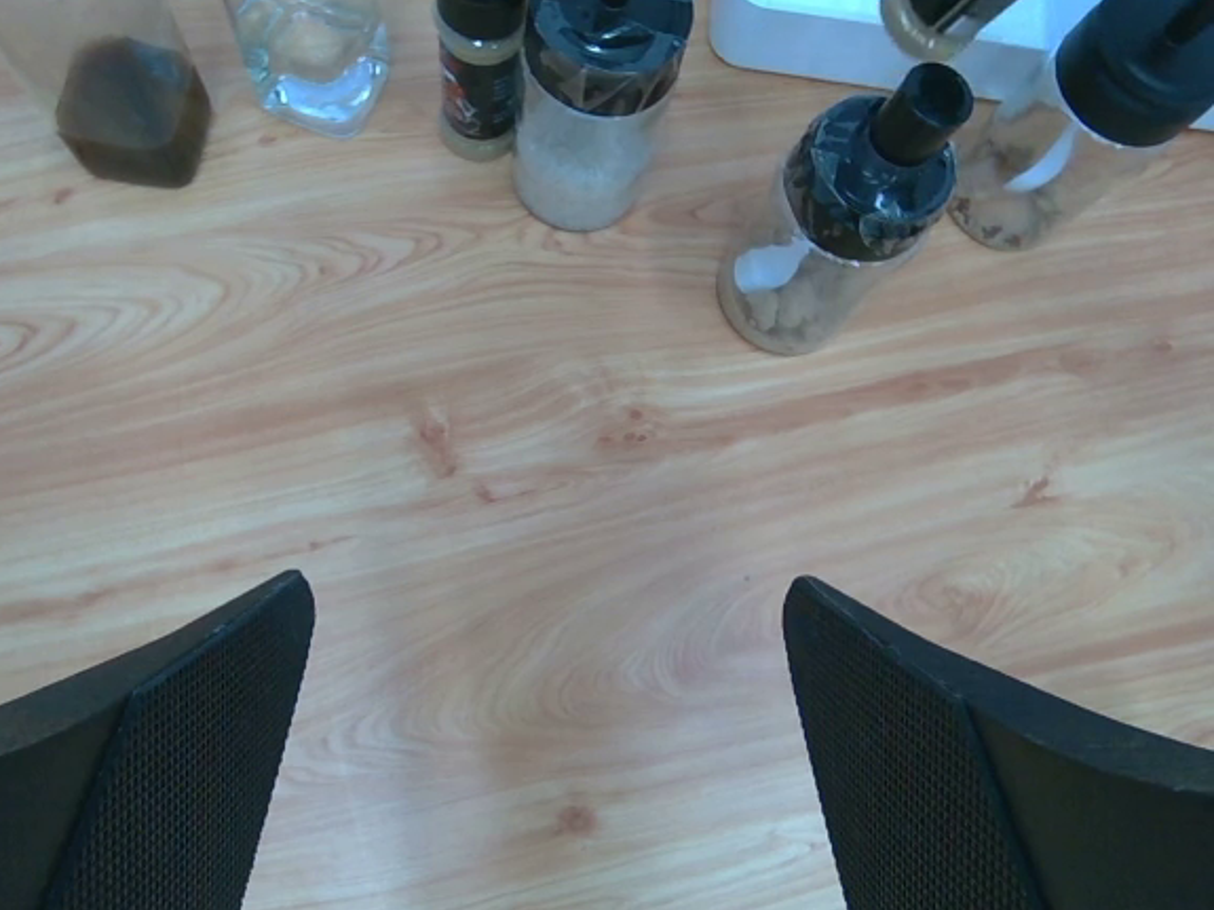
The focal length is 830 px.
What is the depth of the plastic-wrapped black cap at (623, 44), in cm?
30.3
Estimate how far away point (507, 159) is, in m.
0.403
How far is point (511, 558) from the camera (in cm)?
35.9
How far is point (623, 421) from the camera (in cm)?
37.8
